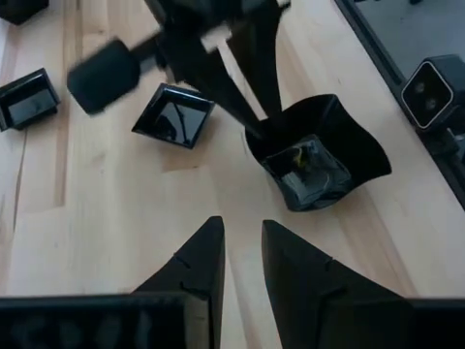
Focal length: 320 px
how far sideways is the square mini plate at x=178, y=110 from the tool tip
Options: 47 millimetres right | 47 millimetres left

47 millimetres left

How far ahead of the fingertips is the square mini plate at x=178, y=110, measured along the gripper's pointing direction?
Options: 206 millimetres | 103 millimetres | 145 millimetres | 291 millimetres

206 millimetres

